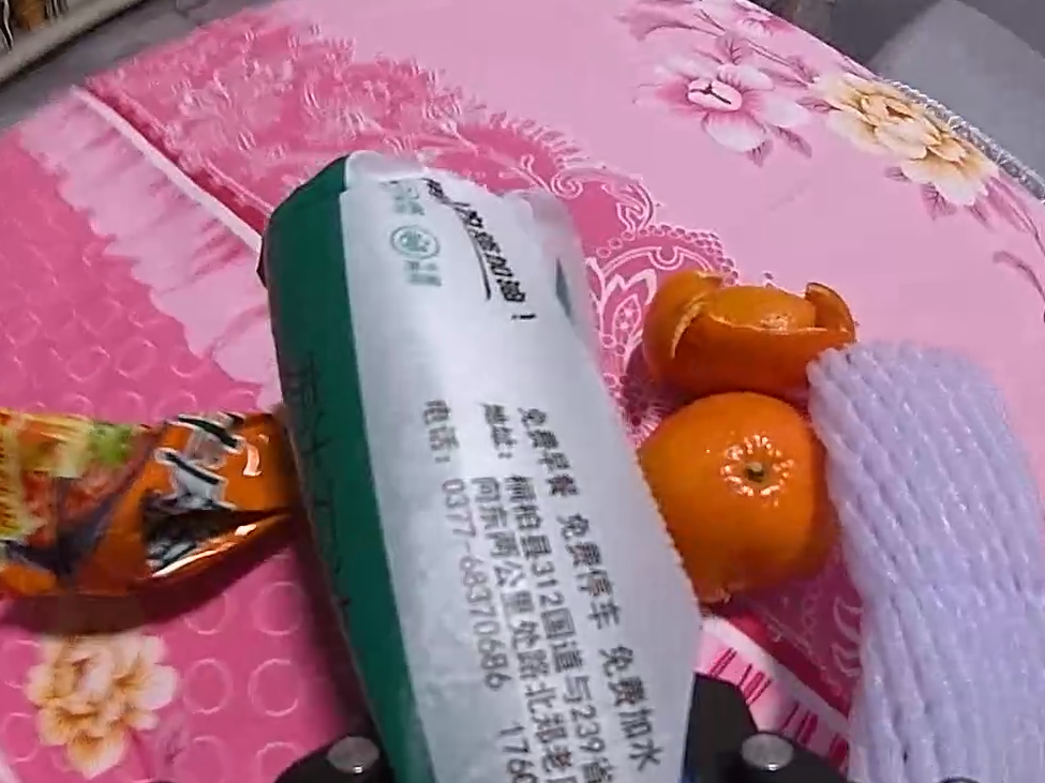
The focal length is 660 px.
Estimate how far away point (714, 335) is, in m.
0.18
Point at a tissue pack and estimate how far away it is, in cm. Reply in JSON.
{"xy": [492, 554], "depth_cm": 8.0}
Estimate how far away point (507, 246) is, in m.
0.11
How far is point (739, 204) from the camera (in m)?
0.27
